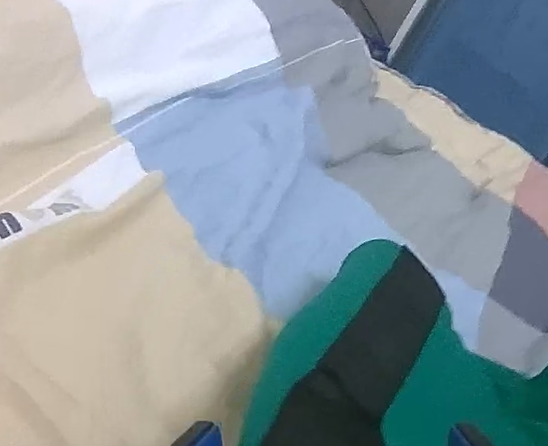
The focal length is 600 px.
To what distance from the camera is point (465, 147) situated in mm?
671

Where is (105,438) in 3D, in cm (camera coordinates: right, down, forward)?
(-6.6, 8.0, 21.4)

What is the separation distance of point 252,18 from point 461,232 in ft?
0.802

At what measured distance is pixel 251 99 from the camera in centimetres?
42.9

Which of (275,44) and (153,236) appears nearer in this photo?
(153,236)

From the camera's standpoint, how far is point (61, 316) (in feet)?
0.810

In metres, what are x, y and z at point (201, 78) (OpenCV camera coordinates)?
(-0.050, -0.098, 0.403)

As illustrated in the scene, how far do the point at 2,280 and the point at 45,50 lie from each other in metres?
0.144

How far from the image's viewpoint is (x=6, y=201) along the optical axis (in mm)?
271

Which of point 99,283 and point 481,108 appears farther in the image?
point 481,108

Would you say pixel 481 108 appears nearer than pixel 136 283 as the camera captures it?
No

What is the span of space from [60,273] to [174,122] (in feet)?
0.465

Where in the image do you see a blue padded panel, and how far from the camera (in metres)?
(541, 30), 1.261 metres

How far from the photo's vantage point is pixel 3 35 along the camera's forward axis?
11.68 inches

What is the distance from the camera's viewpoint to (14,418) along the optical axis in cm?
20.0

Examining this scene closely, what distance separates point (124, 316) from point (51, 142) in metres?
0.105

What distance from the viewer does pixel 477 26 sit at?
130.6 cm

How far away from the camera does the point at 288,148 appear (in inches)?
16.54
